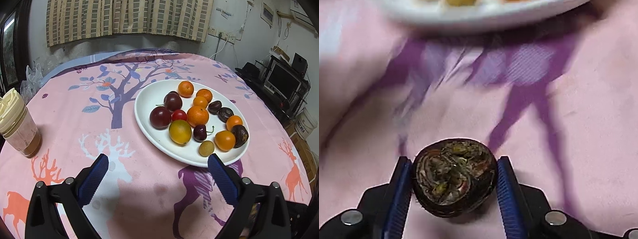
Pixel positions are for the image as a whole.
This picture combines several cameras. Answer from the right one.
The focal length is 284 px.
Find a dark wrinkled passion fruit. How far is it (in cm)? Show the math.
Position in the image: (454, 183)
Edges: (413, 191), (496, 161)
Span in pixels = √((496 - 413)² + (191 - 161)²) = 88 px
True span ≈ 3.7 cm
Depth = focal length × true span / span in pixels = 284 × 3.7 / 88 = 11.9 cm
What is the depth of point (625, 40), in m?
0.16
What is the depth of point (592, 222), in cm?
10.7
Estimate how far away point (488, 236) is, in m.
0.12
